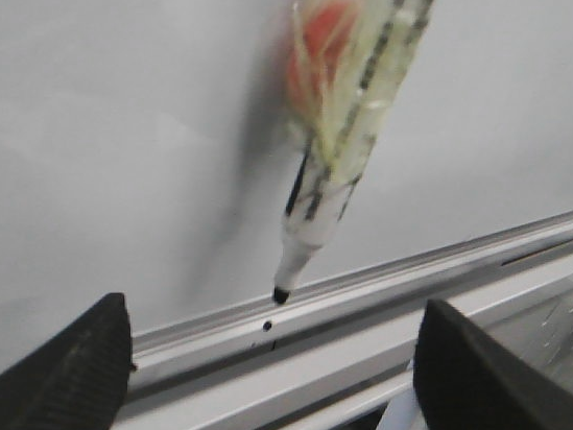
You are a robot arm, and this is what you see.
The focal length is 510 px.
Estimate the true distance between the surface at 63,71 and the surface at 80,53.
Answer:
I get 5 millimetres.
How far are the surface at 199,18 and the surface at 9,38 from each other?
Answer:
My estimate is 35 millimetres.
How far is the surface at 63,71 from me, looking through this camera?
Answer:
Maybe 94 millimetres.
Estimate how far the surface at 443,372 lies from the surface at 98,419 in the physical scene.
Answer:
That's roughly 66 millimetres.
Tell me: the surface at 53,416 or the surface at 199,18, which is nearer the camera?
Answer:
It looks like the surface at 53,416 is nearer.
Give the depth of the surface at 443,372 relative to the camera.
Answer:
Approximately 104 millimetres.
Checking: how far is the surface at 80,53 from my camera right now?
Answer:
Roughly 94 millimetres from the viewpoint.
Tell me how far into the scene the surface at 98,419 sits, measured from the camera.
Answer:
The surface at 98,419 sits about 98 millimetres away.
